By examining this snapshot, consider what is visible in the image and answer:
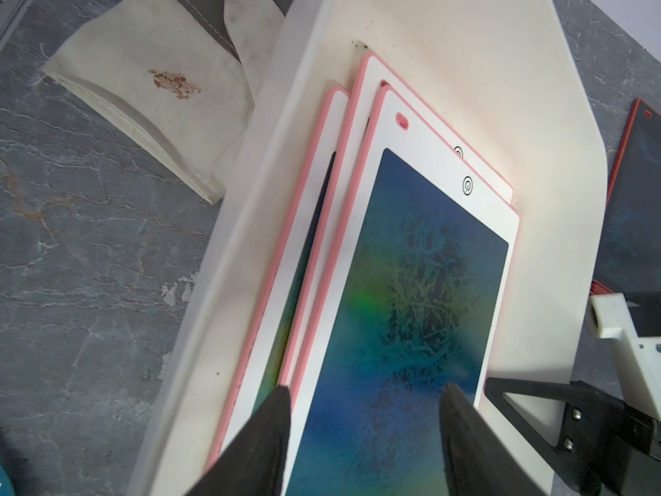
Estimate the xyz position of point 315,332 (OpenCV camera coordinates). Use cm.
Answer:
(-0.7, 4.0, 14.1)

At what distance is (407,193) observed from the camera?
0.159m

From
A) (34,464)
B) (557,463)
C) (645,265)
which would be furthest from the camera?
(645,265)

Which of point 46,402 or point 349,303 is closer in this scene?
point 349,303

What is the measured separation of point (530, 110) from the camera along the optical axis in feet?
0.547

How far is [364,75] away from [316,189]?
60mm

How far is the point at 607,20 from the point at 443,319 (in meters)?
0.390

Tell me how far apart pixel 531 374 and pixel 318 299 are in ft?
0.591

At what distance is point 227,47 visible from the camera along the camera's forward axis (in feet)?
0.695

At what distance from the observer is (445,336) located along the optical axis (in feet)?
0.607

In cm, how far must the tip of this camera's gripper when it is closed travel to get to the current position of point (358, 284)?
6.3

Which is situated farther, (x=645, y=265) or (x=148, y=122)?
(x=645, y=265)

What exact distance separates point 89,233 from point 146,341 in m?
0.077

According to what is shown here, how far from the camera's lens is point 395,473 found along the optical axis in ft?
0.563

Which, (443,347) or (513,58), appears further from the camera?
(443,347)

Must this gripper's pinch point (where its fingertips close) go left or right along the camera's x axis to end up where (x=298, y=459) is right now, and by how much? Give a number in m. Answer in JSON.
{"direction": "left", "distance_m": 0.025}

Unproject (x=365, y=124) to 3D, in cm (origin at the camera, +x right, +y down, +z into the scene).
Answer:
(1.9, -6.1, 14.5)

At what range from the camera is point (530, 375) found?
198 mm

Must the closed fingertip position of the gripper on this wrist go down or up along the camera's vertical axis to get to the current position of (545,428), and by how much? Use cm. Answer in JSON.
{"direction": "down", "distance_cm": 7.0}

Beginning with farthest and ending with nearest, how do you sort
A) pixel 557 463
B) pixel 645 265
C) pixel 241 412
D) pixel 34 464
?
pixel 645 265 → pixel 34 464 → pixel 557 463 → pixel 241 412

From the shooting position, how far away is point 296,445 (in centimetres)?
14.0

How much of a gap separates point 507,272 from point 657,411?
118 millimetres

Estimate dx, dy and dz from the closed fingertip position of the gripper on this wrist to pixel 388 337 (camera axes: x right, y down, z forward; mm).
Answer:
(25, 0, 67)

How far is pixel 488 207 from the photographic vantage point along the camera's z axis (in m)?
0.197

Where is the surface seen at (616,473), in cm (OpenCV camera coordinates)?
(18.1, 13.4, 16.0)

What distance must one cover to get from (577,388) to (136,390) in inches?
11.98

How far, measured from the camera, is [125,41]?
0.202m
